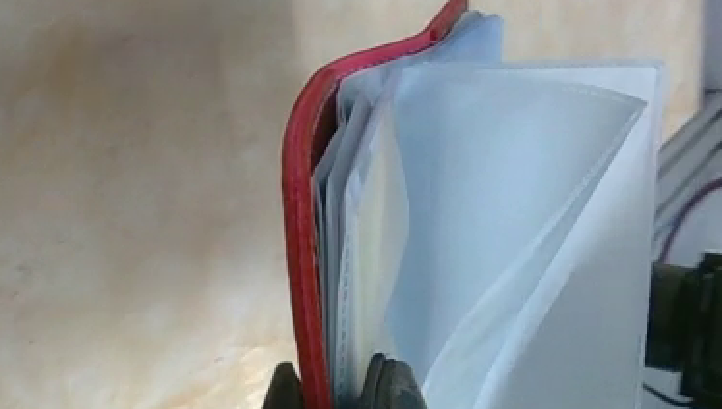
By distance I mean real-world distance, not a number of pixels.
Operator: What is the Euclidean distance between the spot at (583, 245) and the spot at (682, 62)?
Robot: 18.5 inches
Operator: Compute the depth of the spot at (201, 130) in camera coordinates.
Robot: 10.3 inches
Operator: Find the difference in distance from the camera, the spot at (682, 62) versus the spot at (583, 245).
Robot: 16.4 inches
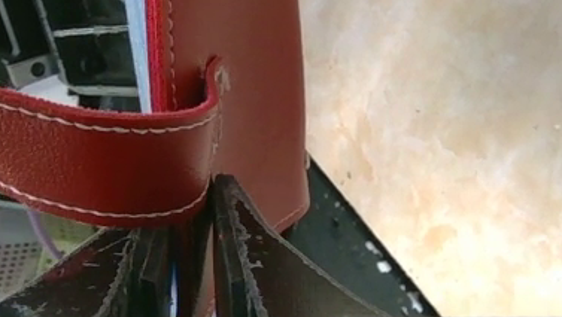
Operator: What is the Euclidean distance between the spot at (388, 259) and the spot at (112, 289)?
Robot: 12.7 inches
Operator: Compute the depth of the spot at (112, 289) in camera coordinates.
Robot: 3.2 inches
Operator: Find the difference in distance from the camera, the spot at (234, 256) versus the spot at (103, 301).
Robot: 0.8 inches
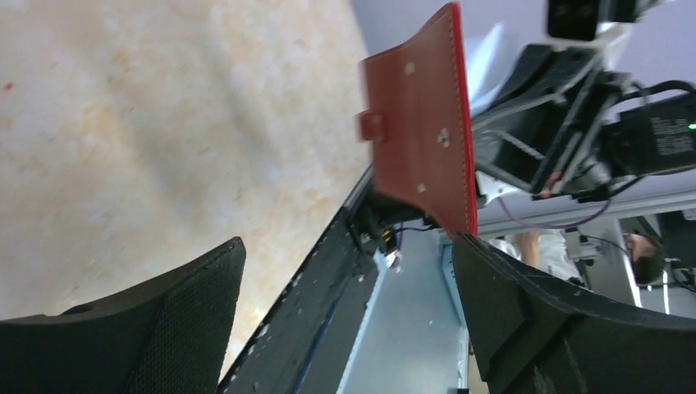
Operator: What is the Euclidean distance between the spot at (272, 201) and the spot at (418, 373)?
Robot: 15.6 inches
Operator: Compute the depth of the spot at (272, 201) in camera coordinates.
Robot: 12.8 inches
